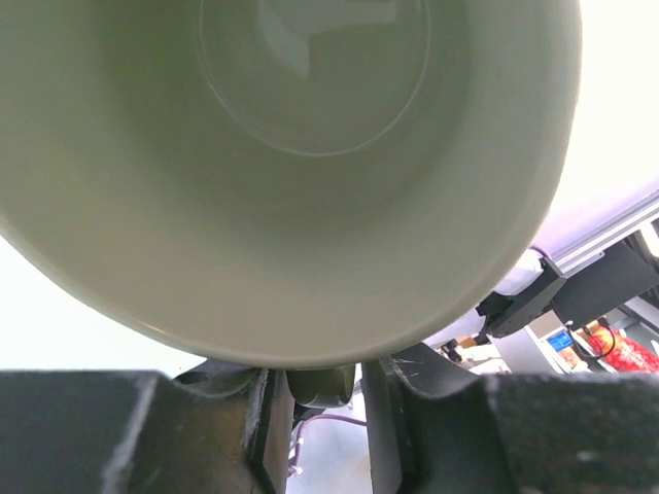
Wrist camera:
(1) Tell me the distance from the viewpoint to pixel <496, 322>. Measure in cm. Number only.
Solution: 48.7
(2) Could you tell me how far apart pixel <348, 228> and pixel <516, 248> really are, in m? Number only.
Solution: 0.051
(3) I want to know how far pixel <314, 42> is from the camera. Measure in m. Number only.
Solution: 0.120
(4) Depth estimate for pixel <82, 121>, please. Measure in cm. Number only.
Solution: 8.4
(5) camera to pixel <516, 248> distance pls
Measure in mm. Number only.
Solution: 64
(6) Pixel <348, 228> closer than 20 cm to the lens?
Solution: yes
